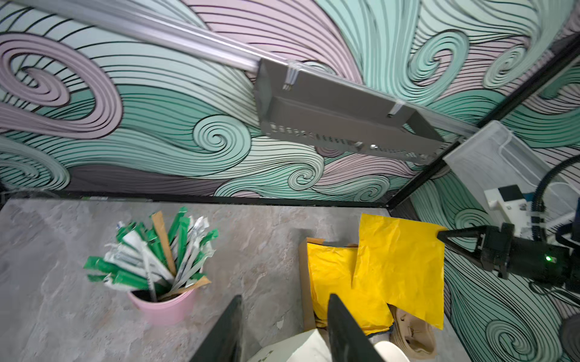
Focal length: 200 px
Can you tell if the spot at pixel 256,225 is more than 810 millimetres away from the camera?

no

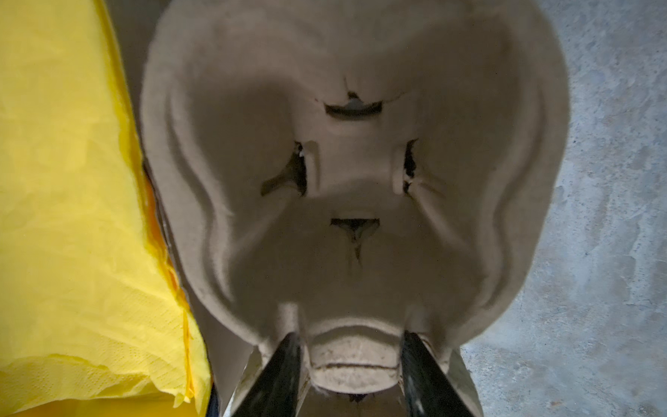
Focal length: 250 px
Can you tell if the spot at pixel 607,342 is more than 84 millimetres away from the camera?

yes

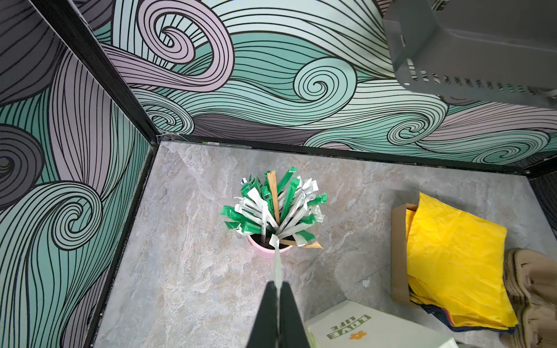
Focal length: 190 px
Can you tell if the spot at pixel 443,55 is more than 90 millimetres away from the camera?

yes

